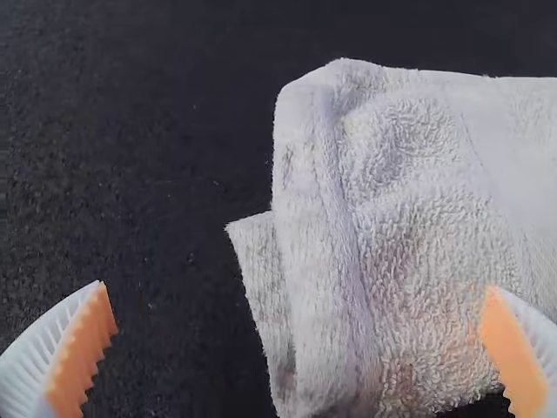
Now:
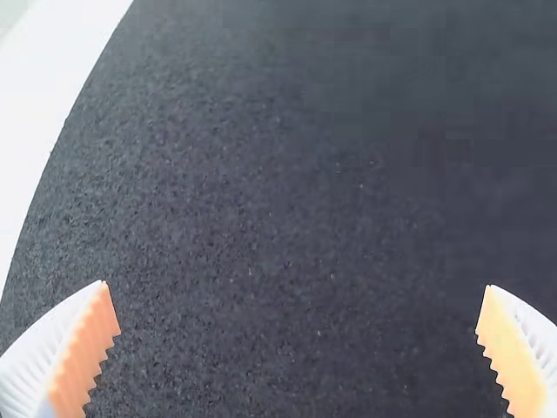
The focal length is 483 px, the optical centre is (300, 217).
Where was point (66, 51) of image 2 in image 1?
out of view
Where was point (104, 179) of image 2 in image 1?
out of view
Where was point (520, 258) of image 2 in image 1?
[434, 26]
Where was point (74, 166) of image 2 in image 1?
out of view
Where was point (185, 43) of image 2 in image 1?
out of view
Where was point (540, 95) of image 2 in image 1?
out of view
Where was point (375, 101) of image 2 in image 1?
out of view
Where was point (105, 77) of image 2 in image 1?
out of view
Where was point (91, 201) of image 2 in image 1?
out of view
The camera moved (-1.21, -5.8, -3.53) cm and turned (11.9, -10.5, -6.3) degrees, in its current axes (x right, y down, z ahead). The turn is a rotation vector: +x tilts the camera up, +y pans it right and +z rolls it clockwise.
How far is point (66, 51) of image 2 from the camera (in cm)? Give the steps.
In image 1: out of view, so can't triangulate
Depth by eye: about 41.4 cm
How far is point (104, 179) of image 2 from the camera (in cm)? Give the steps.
In image 1: out of view, so can't triangulate
Depth by eye: about 29.1 cm
